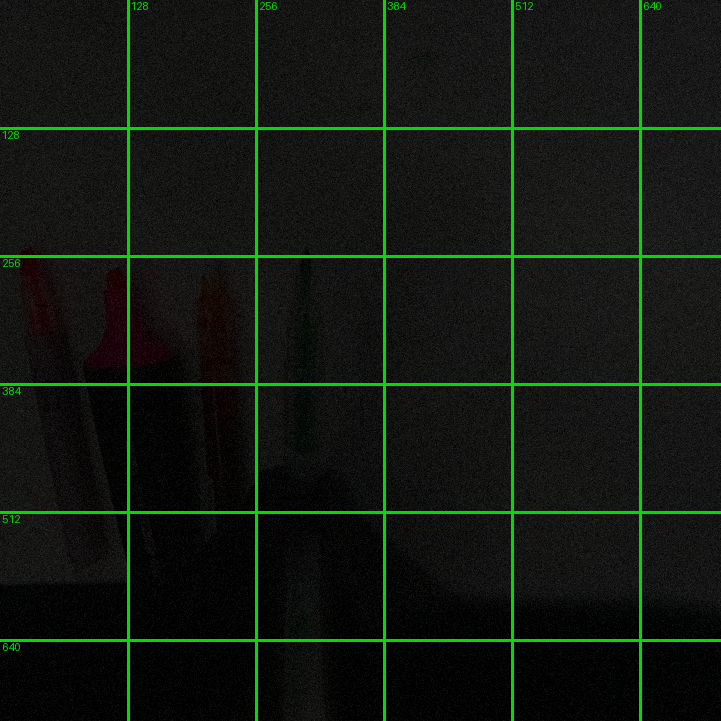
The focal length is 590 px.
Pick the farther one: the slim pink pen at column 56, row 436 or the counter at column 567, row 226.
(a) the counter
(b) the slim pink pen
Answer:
b
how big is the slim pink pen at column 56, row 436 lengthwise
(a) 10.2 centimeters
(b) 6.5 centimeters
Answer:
a
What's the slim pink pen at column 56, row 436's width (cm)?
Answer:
1.2 centimeters.
